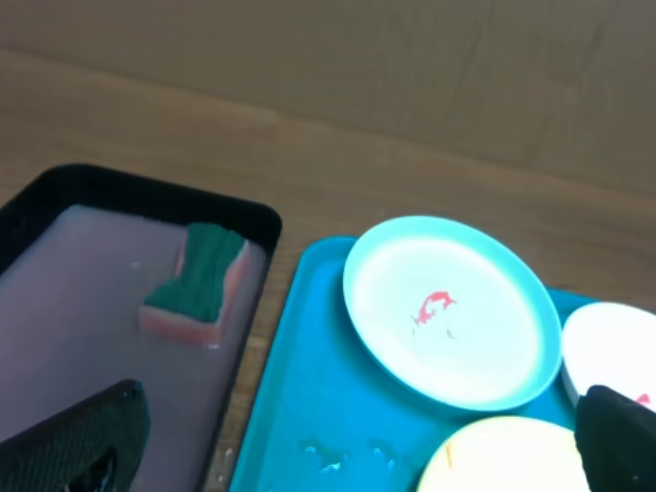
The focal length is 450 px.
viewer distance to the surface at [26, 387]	0.268 m
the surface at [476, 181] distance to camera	0.567 m
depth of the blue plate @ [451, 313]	0.370 m
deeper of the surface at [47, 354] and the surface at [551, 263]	the surface at [551, 263]
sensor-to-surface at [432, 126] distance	0.601 m
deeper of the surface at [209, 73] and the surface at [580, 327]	the surface at [209, 73]
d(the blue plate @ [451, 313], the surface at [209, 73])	0.433 m
